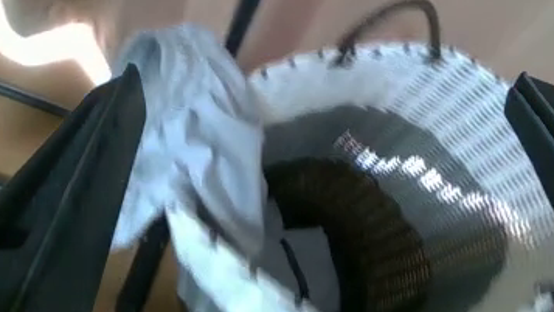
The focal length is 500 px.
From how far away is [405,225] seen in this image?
831 mm

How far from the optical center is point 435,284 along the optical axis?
30.37 inches

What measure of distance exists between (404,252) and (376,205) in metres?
0.09

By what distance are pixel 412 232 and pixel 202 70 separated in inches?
20.90

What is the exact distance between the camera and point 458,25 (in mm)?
680

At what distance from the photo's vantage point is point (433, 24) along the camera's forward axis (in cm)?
64.4

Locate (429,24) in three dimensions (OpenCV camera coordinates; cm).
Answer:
(20.4, -17.7, 66.0)

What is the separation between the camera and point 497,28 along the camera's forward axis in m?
0.68

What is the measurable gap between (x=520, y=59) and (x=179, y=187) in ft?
1.81

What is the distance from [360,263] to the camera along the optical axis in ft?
2.90

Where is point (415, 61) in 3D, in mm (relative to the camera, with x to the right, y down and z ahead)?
(160, -110, 574)

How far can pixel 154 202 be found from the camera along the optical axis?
45.3 cm

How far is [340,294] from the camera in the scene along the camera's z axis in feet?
2.87

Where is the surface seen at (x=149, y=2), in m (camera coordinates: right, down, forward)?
(-0.209, -0.252, 0.813)

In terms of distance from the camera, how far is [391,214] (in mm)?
845
